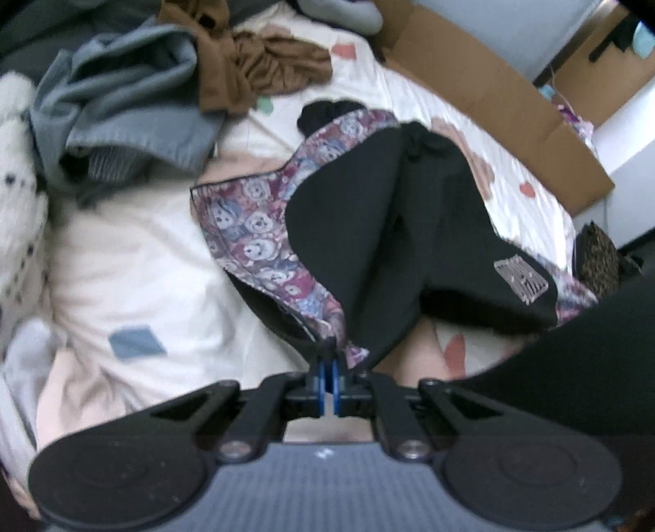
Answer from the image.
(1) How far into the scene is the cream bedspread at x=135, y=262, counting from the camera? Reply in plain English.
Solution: 12.3 inches or so.
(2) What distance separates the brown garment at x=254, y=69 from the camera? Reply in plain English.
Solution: The depth is 16.3 inches.
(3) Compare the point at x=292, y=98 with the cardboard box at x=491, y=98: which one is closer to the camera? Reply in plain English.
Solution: The point at x=292, y=98, by the look of it.
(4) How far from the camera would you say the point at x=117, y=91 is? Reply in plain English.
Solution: It's about 9.5 inches away.
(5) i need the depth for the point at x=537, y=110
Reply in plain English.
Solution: 22.3 inches from the camera.
